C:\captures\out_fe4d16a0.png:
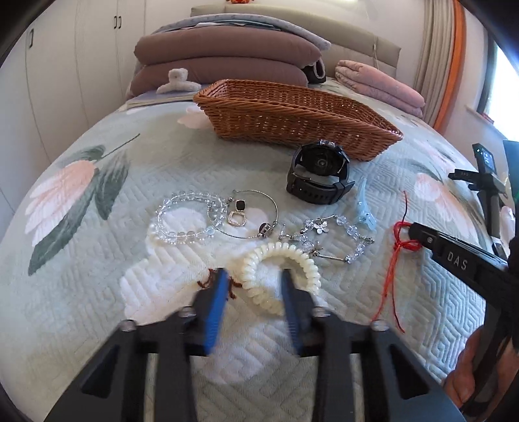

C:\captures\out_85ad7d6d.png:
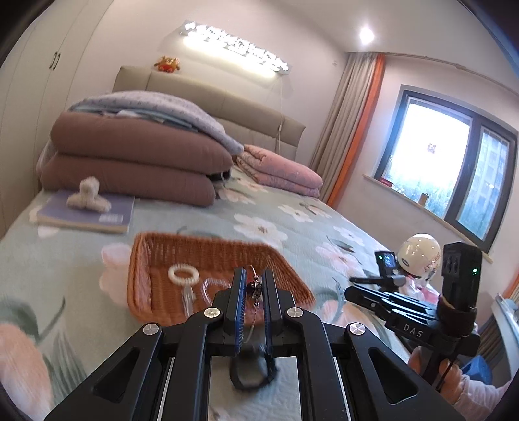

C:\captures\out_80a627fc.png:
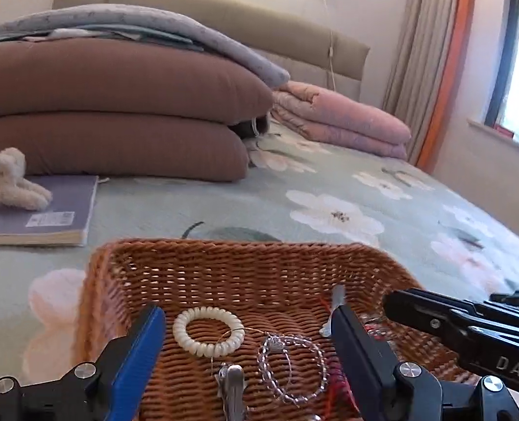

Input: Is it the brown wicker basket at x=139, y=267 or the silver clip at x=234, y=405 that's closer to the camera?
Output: The silver clip
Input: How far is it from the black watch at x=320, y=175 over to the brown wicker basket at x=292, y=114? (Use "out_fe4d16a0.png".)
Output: Approximately 7.6 cm
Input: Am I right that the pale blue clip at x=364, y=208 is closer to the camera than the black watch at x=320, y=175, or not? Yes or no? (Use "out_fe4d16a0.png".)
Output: Yes
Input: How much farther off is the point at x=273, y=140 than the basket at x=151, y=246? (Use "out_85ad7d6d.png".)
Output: Approximately 155.6 cm
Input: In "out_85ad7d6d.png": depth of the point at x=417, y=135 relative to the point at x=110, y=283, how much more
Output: Approximately 119.2 cm
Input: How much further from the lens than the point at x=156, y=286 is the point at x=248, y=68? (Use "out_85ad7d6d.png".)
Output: Approximately 125.0 cm
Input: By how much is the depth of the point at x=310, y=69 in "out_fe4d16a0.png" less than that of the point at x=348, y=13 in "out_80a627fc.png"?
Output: 108.3 cm
